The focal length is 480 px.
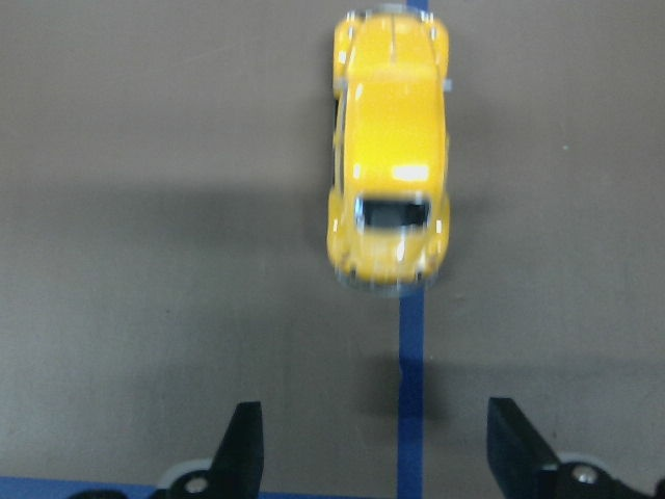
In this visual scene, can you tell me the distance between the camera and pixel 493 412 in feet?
0.473

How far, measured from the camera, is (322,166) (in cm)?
21.4

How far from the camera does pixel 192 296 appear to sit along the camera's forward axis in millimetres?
207

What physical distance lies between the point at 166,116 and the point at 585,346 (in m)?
0.208

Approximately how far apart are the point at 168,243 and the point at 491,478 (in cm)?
16.8

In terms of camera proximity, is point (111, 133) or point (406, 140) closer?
point (406, 140)

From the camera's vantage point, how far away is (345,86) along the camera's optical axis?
18.3 centimetres

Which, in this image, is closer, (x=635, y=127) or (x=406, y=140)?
(x=406, y=140)

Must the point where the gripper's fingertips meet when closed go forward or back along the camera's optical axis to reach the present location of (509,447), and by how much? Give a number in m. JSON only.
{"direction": "back", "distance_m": 0.030}

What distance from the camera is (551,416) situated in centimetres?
19.9

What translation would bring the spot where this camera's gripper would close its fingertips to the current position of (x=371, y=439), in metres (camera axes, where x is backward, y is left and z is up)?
(-0.038, -0.002, -0.020)

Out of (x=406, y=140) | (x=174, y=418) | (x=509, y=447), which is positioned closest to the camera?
(x=509, y=447)

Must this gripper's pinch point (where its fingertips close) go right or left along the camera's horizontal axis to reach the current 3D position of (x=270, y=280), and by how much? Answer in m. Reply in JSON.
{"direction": "left", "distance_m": 0.041}

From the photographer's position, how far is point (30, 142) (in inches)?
8.46

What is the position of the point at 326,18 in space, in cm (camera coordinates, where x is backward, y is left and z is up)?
(-22.2, 0.5, 10.6)

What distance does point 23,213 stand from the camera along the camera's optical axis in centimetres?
21.1

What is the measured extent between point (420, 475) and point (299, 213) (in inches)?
4.74

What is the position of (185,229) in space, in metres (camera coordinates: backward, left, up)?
(-0.210, 0.066, 0.008)

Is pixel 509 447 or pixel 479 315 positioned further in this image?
pixel 479 315

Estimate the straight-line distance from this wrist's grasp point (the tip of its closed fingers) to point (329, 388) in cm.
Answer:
4.4

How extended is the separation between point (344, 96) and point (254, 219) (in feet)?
0.218

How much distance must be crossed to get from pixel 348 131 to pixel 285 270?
67mm

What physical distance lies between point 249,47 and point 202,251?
0.315ft

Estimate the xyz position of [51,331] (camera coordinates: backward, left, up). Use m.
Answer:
(-0.205, 0.122, -0.035)

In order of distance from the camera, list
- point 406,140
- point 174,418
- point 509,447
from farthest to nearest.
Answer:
1. point 174,418
2. point 406,140
3. point 509,447

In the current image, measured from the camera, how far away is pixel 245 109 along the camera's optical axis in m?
0.217

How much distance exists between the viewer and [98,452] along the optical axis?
0.652 ft
